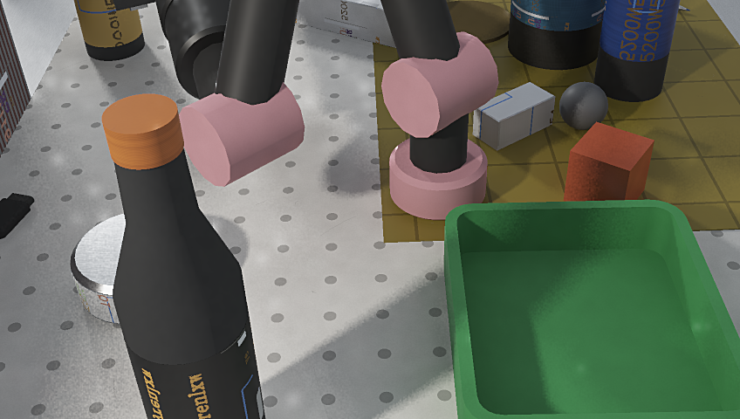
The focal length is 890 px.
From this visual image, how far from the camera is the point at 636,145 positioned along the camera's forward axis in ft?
2.124

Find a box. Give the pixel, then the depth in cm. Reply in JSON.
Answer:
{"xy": [513, 115], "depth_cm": 71.5}

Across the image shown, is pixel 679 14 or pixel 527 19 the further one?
pixel 679 14

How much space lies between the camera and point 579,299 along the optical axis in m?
0.587

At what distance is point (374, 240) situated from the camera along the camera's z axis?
2.115 feet

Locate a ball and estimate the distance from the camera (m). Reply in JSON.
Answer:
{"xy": [583, 106], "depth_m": 0.720}

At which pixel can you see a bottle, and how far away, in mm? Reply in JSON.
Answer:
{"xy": [176, 277], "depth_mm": 383}

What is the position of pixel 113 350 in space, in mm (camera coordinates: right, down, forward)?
(-165, 90, 568)

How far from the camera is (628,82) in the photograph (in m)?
0.768

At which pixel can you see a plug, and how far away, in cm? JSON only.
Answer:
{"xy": [13, 211], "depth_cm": 66.9}

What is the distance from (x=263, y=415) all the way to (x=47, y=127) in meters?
0.422

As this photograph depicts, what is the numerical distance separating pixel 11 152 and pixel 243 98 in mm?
294

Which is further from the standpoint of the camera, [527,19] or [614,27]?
[527,19]

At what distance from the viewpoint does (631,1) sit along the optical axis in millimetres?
725

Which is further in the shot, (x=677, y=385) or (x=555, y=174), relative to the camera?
(x=555, y=174)

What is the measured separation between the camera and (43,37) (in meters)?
2.317

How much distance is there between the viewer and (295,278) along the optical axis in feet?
2.021

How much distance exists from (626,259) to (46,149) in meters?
0.479

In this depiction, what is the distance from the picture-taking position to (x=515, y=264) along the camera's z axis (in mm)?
616

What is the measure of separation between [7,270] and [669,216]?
0.463m

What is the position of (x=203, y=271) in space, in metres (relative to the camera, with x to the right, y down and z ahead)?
(-0.073, 0.027, 0.389)
